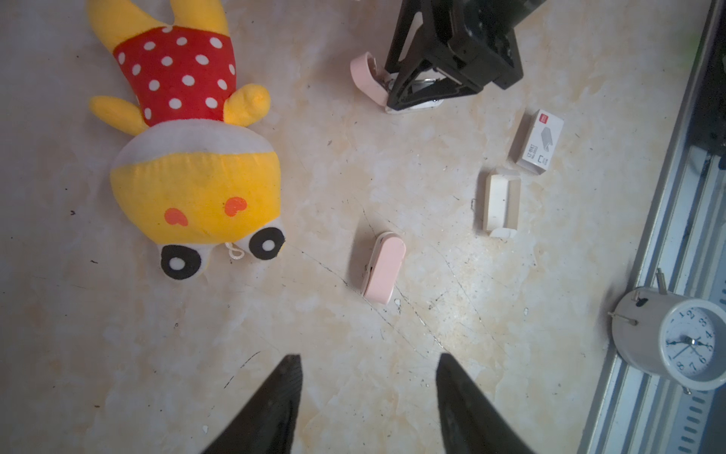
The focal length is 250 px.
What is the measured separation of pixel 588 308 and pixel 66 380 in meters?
0.540

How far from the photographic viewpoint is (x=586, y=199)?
289 millimetres

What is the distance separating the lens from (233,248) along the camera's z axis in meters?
0.225

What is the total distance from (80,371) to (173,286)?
0.368ft

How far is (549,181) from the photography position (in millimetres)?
285

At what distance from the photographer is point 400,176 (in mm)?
272

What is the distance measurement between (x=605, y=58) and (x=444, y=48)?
263 mm

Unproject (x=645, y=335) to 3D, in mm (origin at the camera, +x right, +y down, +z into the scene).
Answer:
(276, 103, 255)

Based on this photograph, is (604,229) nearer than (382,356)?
No

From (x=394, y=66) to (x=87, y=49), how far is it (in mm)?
298

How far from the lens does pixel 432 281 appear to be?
274mm

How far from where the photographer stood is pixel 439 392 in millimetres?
94

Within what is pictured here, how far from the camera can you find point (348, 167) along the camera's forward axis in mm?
267

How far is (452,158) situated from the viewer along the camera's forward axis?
27.6 cm

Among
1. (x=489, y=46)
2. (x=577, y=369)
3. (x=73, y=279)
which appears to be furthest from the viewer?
(x=577, y=369)

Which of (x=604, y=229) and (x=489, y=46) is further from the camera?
(x=604, y=229)

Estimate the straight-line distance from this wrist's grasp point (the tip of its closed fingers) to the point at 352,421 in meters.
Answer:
0.222

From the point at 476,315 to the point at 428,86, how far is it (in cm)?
22.1

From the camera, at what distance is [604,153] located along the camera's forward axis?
29.1 cm

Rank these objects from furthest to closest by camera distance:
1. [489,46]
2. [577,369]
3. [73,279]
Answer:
[577,369] → [73,279] → [489,46]

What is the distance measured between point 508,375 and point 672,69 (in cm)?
38.2

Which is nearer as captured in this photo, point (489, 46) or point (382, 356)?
point (489, 46)

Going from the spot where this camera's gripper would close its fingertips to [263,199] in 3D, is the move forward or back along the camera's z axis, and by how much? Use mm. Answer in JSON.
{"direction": "forward", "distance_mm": 111}

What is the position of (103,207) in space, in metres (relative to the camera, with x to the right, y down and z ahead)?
(-0.257, -0.016, 0.248)

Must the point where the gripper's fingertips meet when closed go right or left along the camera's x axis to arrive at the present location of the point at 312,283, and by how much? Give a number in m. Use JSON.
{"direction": "left", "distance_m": 0.056}

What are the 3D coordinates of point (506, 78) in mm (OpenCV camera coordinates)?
(93, -92, 174)

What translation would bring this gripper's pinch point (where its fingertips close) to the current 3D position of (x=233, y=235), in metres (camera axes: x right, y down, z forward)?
(-0.107, -0.043, 0.110)
